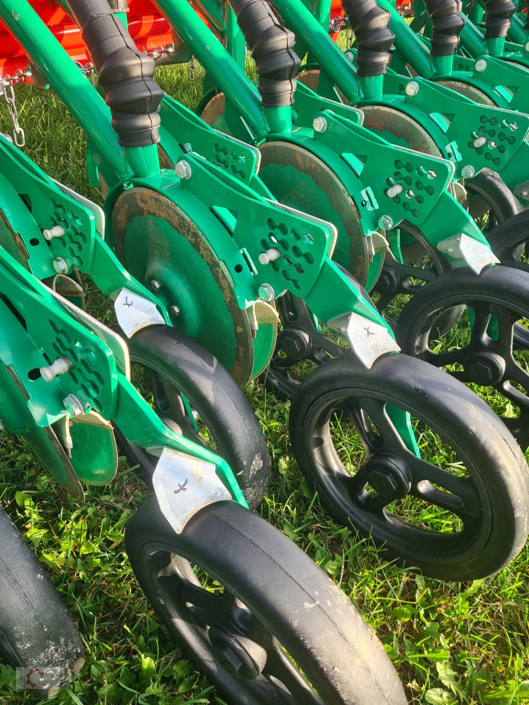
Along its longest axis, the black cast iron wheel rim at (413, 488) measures 0.3 m.
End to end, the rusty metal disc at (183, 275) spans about 0.3 m.
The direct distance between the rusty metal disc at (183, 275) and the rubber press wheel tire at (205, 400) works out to 0.2 m.
